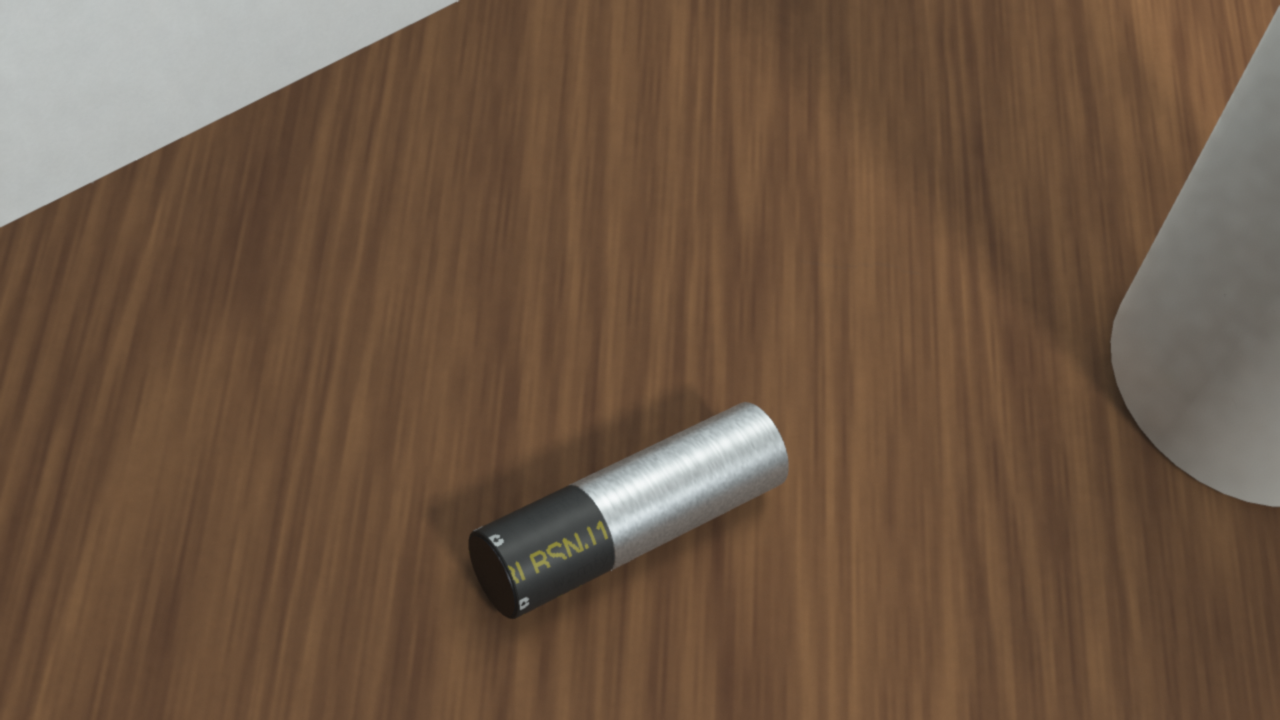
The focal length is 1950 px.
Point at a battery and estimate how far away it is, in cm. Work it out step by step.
Pixel: (627, 509)
Edges: (479, 582), (778, 432)
Apparent size = sqrt((778 - 479)^2 + (582 - 432)^2) = 335 px
Actual size: about 5.1 cm
Depth = focal length * actual size / apparent size = 1950 * 5.1 / 335 = 29.7 cm
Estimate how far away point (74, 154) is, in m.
0.308
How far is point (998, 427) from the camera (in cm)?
32.7
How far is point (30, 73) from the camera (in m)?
0.285
